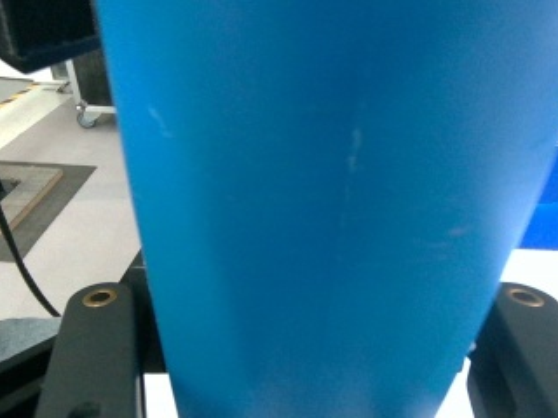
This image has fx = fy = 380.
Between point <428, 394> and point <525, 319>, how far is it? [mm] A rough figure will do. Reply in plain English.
Just about 22 mm.

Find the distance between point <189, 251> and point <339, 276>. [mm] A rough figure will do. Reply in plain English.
Looks like 20 mm.

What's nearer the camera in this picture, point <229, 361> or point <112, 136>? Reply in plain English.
Closer: point <229, 361>

